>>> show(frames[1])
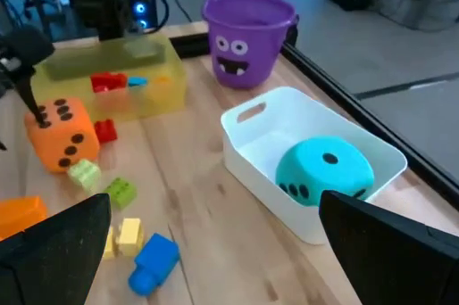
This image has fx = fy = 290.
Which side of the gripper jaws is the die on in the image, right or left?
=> right
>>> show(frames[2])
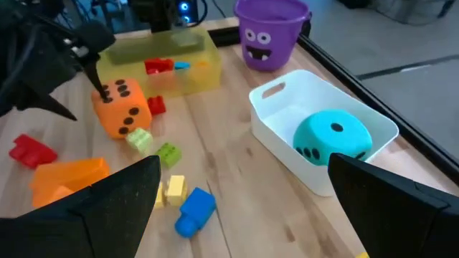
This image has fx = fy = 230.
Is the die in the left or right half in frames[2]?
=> right
